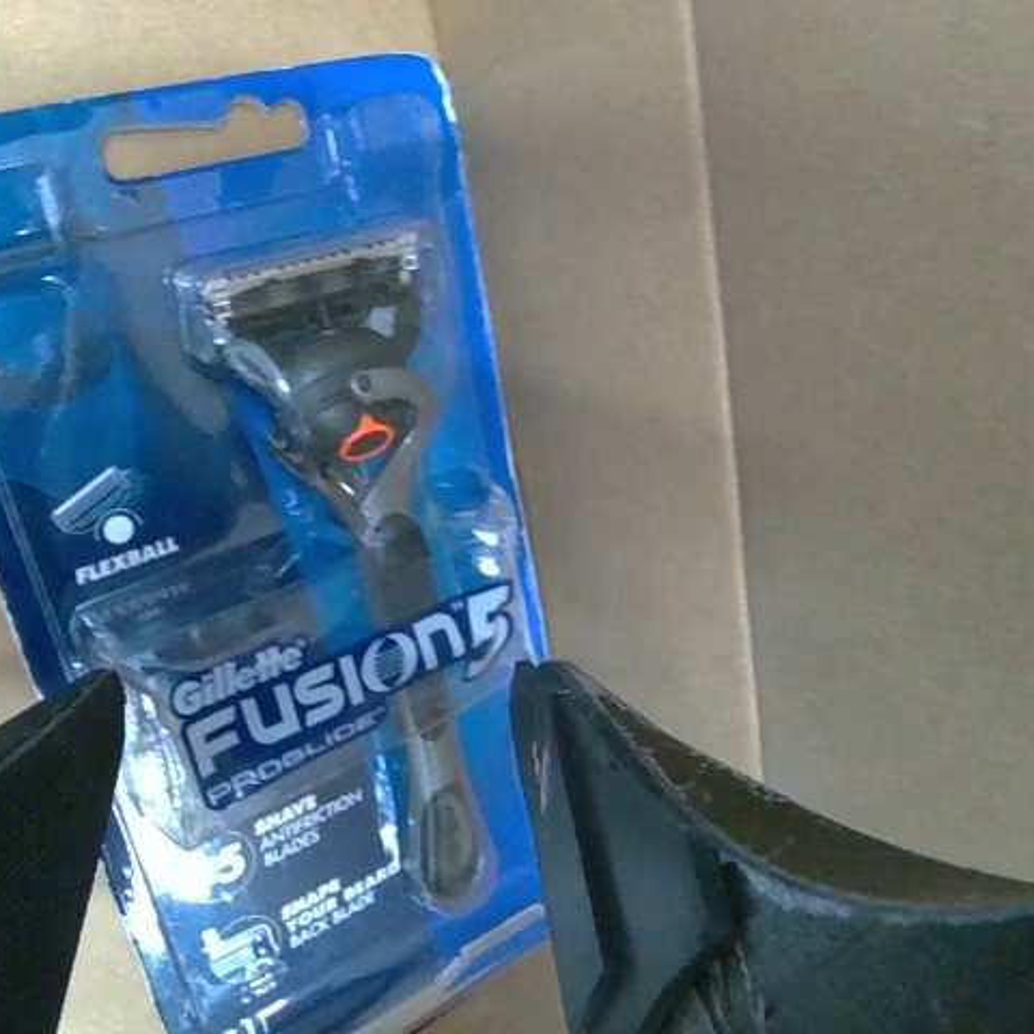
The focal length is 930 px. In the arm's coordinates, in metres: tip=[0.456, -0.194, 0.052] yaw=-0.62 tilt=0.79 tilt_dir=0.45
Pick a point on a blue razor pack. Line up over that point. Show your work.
Blue razor pack: pixel (296, 496)
Going straight down, the gripper lands at: (267, 629)
Offset right in the image: about 0.006 m
Offset up in the image: about 0.025 m
Image right, in the arm's axes = (cos(yaw), sin(yaw)) = (cos(-0.62), sin(-0.62)) = (0.814, -0.581)
Image up, in the arm's axes = (-sin(yaw), cos(yaw)) = (0.581, 0.814)
Move = offset right * image right + offset up * image up = 0.006 * (0.814, -0.581) + 0.025 * (0.581, 0.814) = (0.019, 0.017) m
Goal = tip + move = (0.456, -0.194) + (0.019, 0.017) = (0.475, -0.177) m
Distance to move = sqrt(0.019^2 + 0.017^2) = 0.025 m
Lined up already (within 0.02 m)? 0.025 >= 0.02, so no
